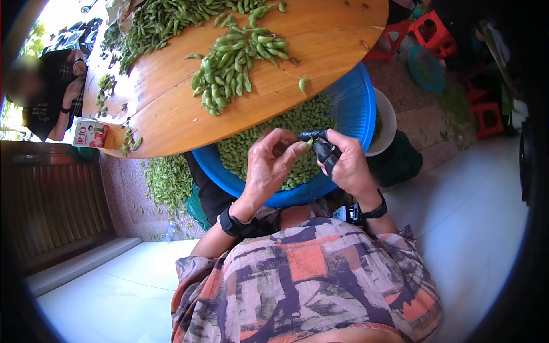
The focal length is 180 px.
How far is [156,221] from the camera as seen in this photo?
3.507 ft

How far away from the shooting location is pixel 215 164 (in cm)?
39.5

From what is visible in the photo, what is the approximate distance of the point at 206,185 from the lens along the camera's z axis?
0.421 metres

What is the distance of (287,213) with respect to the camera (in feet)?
1.061

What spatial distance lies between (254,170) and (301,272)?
166 millimetres

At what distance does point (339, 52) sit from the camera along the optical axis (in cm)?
24.9

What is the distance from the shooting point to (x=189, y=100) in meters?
0.280

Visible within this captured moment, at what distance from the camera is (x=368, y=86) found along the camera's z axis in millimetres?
265

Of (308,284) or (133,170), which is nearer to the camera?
(308,284)

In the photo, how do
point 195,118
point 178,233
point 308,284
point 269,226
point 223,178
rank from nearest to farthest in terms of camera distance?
point 308,284 < point 195,118 < point 269,226 < point 223,178 < point 178,233

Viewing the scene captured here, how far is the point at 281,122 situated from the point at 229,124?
16.5cm

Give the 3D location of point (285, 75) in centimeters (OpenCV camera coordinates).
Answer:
(3.4, -14.3, 26.4)

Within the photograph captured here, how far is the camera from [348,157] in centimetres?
23.4

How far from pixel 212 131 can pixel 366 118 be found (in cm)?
28.3

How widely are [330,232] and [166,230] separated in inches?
46.71

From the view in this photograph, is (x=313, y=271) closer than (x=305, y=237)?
Yes

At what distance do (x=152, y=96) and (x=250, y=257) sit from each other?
35.3 cm

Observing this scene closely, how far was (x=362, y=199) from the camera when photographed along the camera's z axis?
23.8 centimetres

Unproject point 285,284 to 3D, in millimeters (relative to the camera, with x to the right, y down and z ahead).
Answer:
(27, 167, 194)

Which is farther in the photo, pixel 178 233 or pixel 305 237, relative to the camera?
pixel 178 233

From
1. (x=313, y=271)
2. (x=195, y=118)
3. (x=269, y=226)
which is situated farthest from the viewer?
(x=269, y=226)

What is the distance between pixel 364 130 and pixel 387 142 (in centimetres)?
46.6

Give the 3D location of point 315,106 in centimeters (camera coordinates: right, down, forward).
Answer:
(12.9, -14.1, 42.1)
